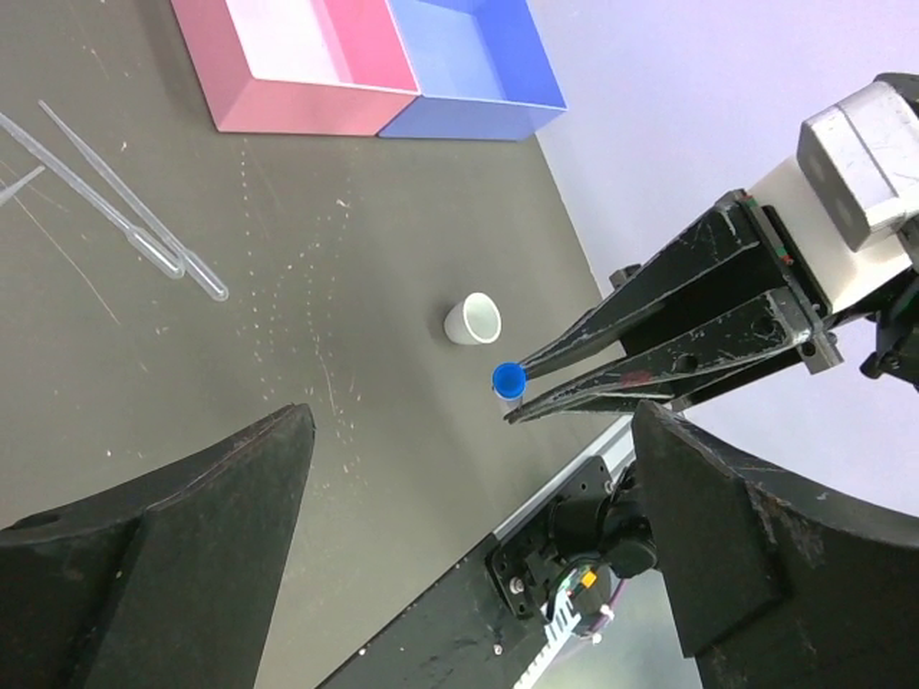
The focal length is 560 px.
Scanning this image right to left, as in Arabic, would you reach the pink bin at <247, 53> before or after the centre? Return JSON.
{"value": "after"}
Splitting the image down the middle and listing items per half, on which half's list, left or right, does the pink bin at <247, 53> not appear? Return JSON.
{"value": "right"}
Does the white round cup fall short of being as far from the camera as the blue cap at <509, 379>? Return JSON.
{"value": "no"}
